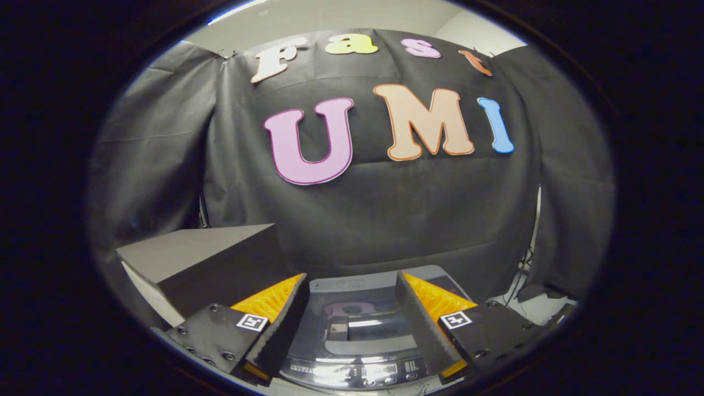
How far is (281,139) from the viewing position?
40.4 centimetres

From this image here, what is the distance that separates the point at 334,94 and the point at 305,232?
1.368 ft

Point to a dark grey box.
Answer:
(209, 264)

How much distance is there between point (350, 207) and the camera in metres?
0.425

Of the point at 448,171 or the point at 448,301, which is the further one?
the point at 448,171

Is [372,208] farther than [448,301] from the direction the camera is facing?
Yes

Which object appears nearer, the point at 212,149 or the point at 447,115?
the point at 447,115

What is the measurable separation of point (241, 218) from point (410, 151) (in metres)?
0.497

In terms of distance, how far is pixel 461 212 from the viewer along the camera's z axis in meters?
0.414

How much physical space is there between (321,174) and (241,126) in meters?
0.316

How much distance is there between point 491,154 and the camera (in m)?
0.382

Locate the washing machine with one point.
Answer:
(352, 330)

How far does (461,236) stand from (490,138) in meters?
0.331

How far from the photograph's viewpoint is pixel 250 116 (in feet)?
1.308

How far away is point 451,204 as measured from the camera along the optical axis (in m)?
0.412

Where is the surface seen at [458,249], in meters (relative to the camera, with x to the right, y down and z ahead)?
(0.285, 0.141, 0.431)

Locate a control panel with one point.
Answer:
(379,374)

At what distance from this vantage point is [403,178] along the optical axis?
0.406m

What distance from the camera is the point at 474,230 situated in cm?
42.0

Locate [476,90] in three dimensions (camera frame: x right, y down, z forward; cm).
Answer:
(37.0, -40.7, 34.5)
